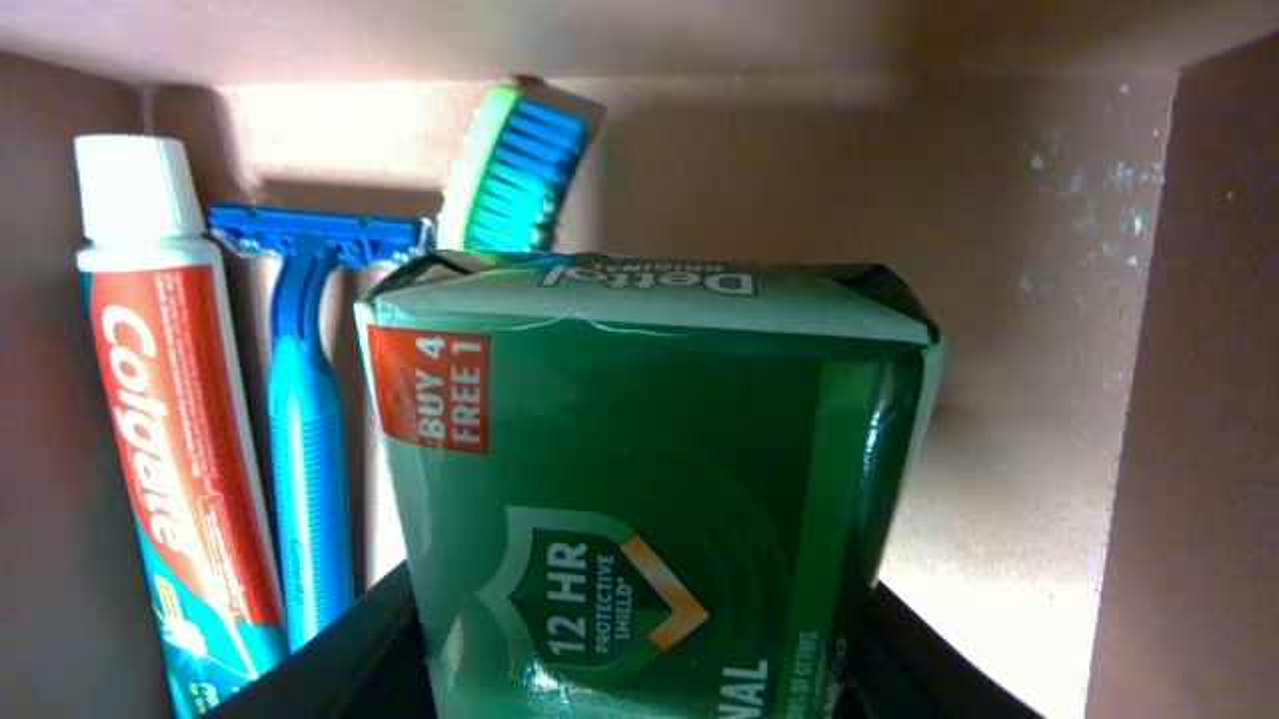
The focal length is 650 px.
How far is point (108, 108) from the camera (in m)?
0.120
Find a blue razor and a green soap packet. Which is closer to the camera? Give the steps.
Blue razor: pixel (302, 440), depth ≈ 11.9 cm
Green soap packet: pixel (640, 480), depth ≈ 5.9 cm
Comparison: 5.9 < 11.9
Answer: green soap packet
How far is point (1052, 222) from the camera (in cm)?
10.8
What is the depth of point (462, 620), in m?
0.067
